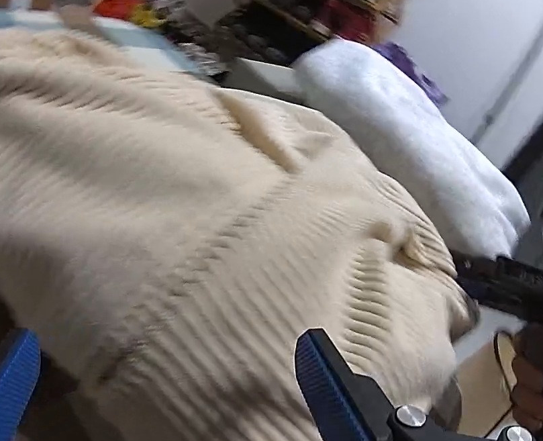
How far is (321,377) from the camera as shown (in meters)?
0.092

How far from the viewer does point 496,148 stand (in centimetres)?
119.1

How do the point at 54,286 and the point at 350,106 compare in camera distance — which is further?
the point at 350,106

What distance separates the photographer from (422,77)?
1.112 metres

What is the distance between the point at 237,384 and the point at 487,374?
81.9 cm

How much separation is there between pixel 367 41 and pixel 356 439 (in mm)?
1288

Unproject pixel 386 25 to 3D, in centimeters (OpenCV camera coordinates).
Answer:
(40.3, -61.8, 121.5)

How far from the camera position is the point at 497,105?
1153mm

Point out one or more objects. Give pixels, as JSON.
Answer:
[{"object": "cream sweater", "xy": [141, 214]}]

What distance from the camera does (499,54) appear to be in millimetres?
1105

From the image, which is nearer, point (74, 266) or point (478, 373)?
point (74, 266)

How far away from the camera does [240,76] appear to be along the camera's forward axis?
446 millimetres

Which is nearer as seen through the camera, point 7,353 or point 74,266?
point 7,353

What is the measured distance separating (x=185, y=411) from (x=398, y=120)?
33.2 cm

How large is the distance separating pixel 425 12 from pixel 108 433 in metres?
1.437

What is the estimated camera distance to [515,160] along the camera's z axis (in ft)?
3.954

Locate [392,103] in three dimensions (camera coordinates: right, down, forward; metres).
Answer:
(0.121, -0.110, 0.381)

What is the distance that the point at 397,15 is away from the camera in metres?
1.196
